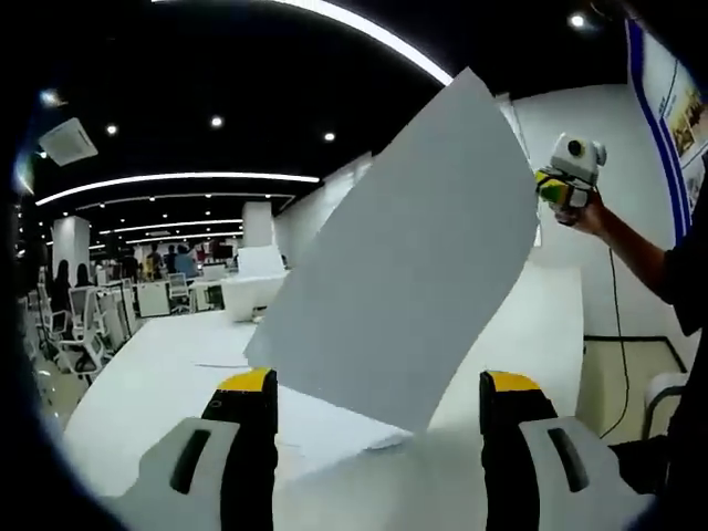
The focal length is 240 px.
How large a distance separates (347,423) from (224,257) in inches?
259.27

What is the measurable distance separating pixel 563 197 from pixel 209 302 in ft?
13.381

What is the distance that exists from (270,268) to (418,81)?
2748 mm

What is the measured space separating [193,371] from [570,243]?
2586mm

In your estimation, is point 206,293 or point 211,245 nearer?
point 206,293

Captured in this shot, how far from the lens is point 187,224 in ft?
15.943

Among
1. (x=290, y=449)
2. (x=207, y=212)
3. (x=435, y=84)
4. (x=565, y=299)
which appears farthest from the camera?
(x=207, y=212)

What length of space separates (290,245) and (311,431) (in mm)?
6777

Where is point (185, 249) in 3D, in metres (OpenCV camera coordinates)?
(-5.078, -0.445, 4.741)

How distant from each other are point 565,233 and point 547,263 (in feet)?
1.177

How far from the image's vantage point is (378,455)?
0.179 m

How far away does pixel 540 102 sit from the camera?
5.060ft

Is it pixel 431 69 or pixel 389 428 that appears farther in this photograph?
pixel 431 69

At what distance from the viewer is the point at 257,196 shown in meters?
5.210

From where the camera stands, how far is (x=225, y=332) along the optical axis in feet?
1.917

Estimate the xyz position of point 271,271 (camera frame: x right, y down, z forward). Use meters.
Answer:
(-0.487, 0.026, 1.034)

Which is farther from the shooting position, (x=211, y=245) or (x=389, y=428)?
(x=211, y=245)

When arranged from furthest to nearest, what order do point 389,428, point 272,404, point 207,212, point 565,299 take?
point 207,212 → point 565,299 → point 389,428 → point 272,404

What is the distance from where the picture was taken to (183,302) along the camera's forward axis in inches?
150.50

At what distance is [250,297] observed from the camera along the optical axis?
0.724 m

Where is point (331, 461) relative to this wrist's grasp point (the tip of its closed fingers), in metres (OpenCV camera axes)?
(-0.040, 0.145, 0.044)

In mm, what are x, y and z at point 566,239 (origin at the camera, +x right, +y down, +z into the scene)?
(1819, -250, 1634)

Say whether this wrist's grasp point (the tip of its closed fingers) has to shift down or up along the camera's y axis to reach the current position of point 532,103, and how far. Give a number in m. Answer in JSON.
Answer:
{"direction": "up", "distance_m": 1.821}

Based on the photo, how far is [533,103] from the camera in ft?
5.276

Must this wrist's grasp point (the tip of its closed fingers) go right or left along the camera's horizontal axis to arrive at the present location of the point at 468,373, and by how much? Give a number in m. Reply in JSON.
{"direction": "right", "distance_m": 0.155}

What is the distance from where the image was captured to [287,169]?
4367 millimetres

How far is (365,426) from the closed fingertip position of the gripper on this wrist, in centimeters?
17.5
